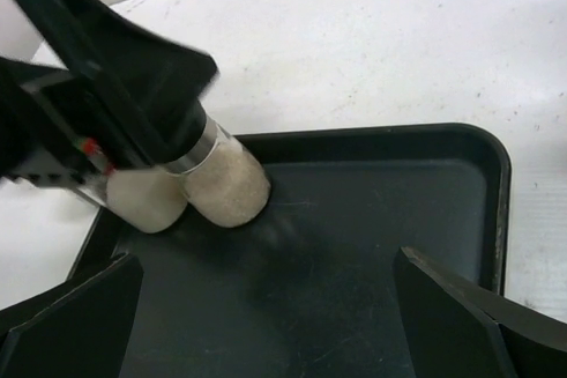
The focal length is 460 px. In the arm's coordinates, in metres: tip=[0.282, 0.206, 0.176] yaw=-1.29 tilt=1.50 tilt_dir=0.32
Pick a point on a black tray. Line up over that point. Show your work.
Black tray: pixel (268, 362)
Going straight down, the gripper lands at: (392, 373)
Error right in the picture: about -0.080 m
Error up in the picture: about 0.017 m
Picture right, in the arm's axes = (cos(yaw), sin(yaw)) = (cos(-1.29), sin(-1.29)) = (0.277, -0.961)
Picture up, in the arm's axes = (-sin(yaw), cos(yaw)) = (0.961, 0.277)
Move = error right * picture right + error up * picture up = -0.080 * (0.277, -0.961) + 0.017 * (0.961, 0.277) = (-0.006, 0.082) m
Target = tip + move = (0.282, 0.206) + (-0.006, 0.082) = (0.276, 0.288) m
Distance to move = sqrt((-0.006)^2 + 0.082^2) = 0.082 m
Lined up before moving (within 0.02 m)? 0.082 >= 0.02, so no
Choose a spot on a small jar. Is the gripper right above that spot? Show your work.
Small jar: pixel (226, 185)
Going straight down, the gripper lands at: (392, 373)
Error right in the picture: about -0.090 m
Error up in the picture: about 0.132 m
Picture right, in the arm's axes = (cos(yaw), sin(yaw)) = (cos(-1.29), sin(-1.29)) = (0.277, -0.961)
Picture up, in the arm's axes = (-sin(yaw), cos(yaw)) = (0.961, 0.277)
Move = error right * picture right + error up * picture up = -0.090 * (0.277, -0.961) + 0.132 * (0.961, 0.277) = (0.102, 0.123) m
Target = tip + move = (0.282, 0.206) + (0.102, 0.123) = (0.384, 0.329) m
Distance to move = sqrt(0.102^2 + 0.123^2) = 0.160 m
Lined up (within 0.02 m)? 0.160 >= 0.02, so no
